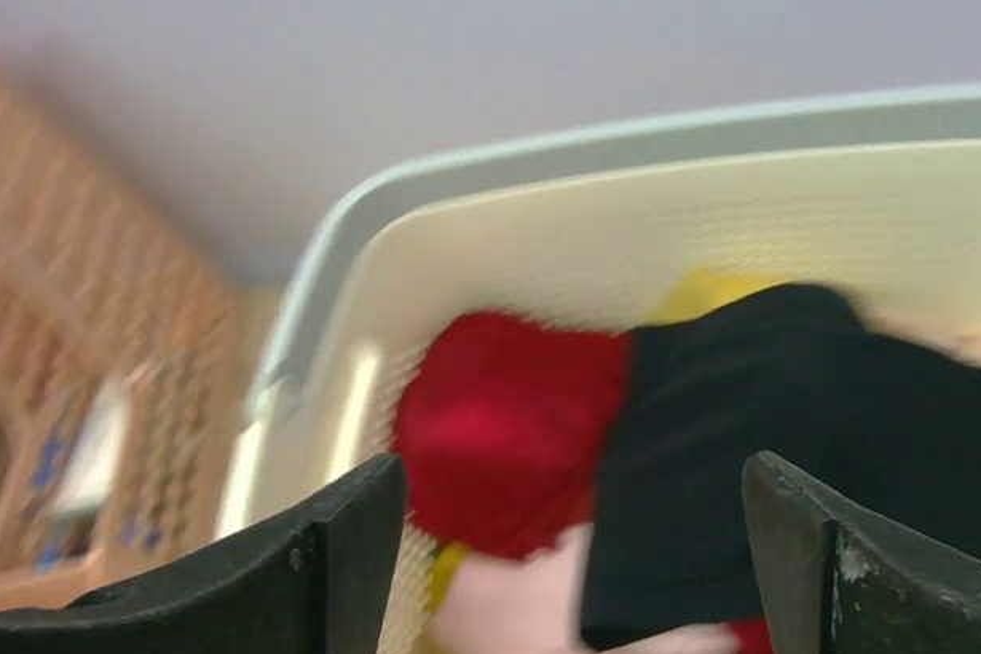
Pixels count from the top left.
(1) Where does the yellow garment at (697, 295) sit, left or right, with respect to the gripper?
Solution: right
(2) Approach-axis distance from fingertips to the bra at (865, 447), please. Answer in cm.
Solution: 7.3 cm
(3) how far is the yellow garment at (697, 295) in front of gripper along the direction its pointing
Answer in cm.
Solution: 20.4 cm
